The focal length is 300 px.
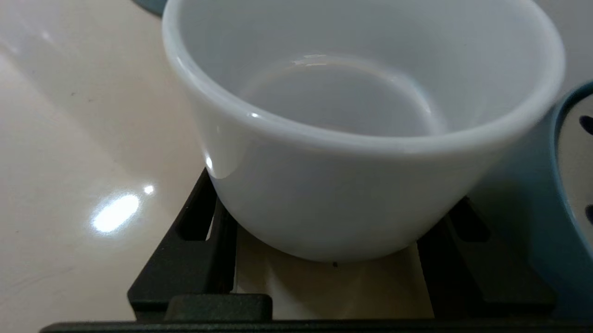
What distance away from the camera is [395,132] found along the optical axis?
11.5 cm
